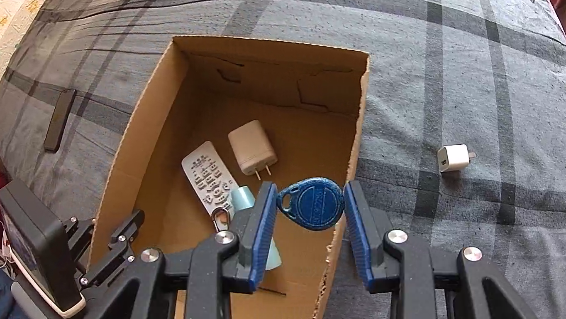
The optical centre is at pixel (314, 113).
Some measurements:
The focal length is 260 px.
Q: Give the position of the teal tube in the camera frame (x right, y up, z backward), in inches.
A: (-2.6, -2.9, -9.3)
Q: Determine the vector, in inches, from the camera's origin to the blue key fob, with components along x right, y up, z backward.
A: (0.1, -1.5, -4.4)
